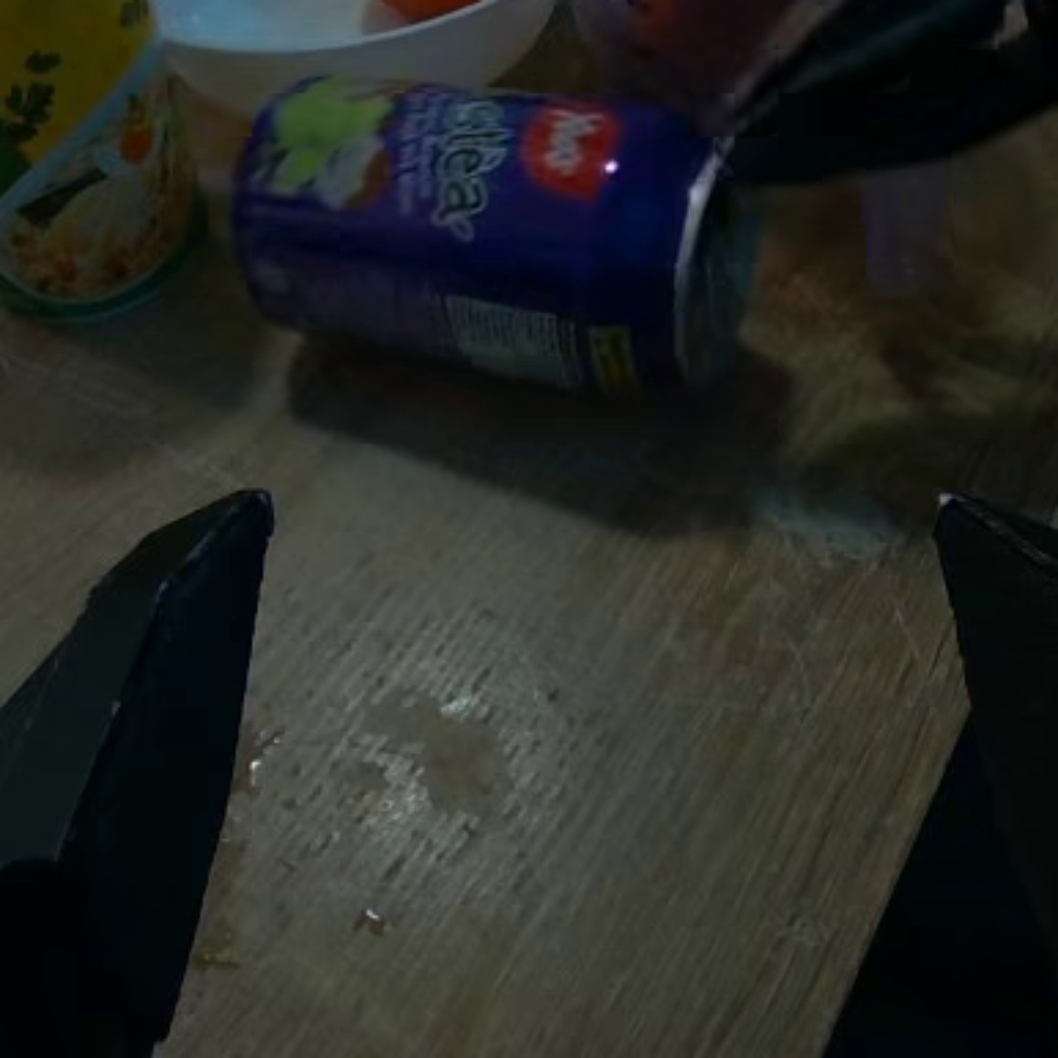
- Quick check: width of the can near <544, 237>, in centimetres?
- approximately 6.3 cm
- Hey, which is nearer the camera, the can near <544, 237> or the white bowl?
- the can
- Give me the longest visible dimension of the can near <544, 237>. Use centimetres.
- approximately 12.4 cm
